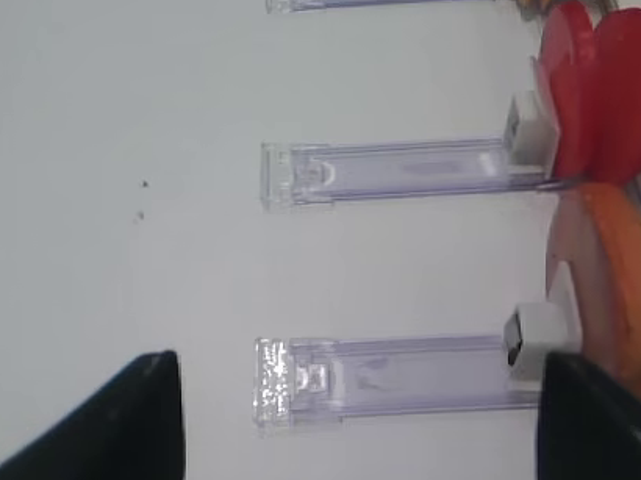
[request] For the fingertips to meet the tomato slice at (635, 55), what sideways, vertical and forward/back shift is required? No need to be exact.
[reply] Estimate: 12 cm right, 1 cm up and 23 cm forward.
